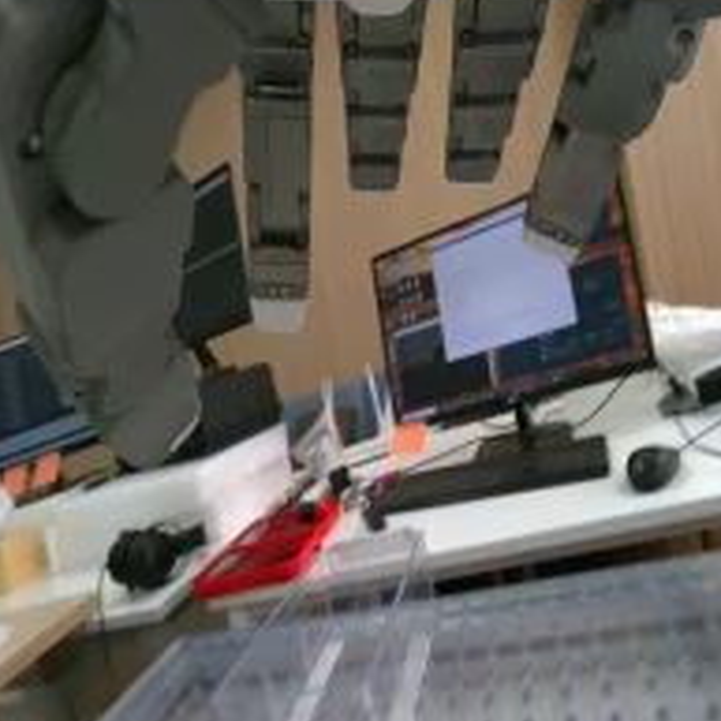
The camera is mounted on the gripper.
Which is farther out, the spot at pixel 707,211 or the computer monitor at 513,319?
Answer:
Comparing how far the spot at pixel 707,211 and the computer monitor at 513,319 are from the camera, the farther is the spot at pixel 707,211.
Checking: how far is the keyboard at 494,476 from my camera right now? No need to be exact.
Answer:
The camera sees the keyboard at 494,476 at a depth of 937 millimetres.
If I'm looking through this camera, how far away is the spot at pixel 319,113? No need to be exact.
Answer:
In camera coordinates, the spot at pixel 319,113 has a depth of 2901 millimetres.
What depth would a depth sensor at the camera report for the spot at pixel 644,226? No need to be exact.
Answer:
The depth at the spot at pixel 644,226 is 2272 millimetres.
